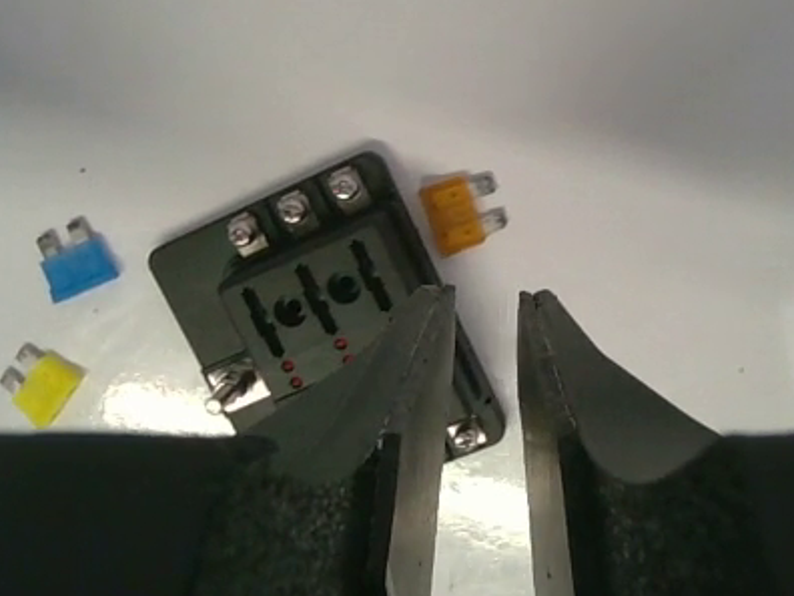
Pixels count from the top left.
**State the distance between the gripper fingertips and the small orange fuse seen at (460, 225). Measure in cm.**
5.7 cm.

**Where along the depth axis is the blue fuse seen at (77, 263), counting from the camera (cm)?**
21.4 cm.

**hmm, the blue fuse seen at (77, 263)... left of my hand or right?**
Left.

